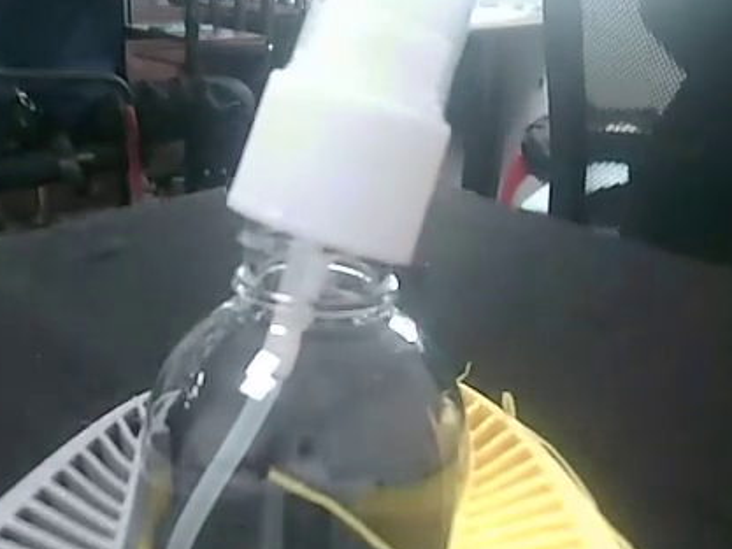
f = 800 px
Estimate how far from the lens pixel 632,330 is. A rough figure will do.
~35 cm
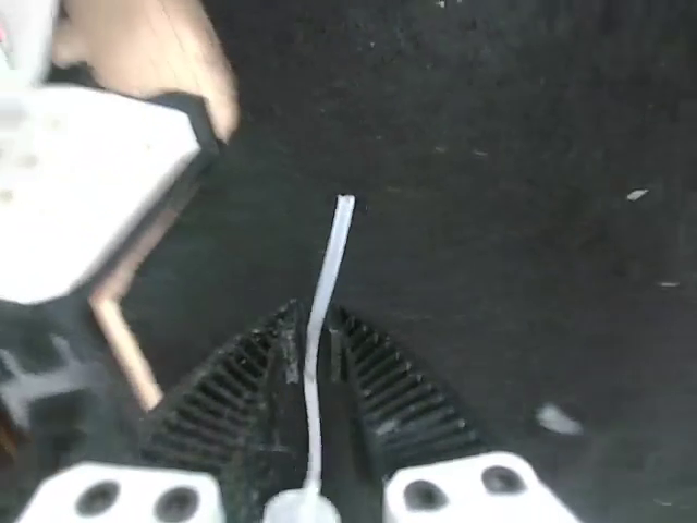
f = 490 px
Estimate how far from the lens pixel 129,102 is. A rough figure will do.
~11 cm
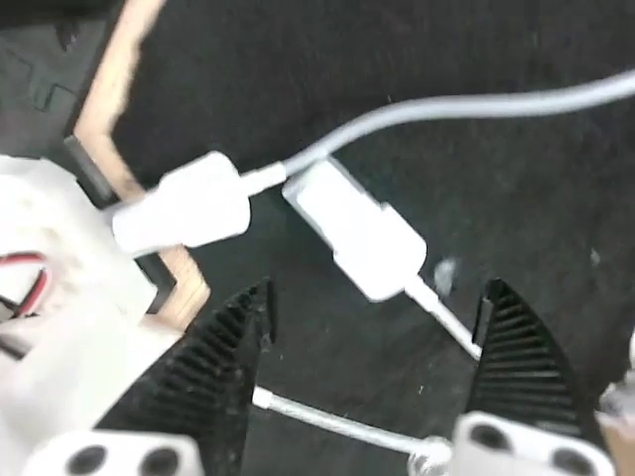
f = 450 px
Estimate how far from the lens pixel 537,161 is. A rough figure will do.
~13 cm
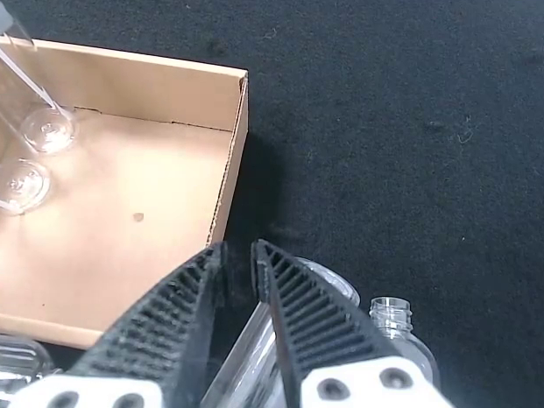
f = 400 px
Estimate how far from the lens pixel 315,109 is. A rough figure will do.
~27 cm
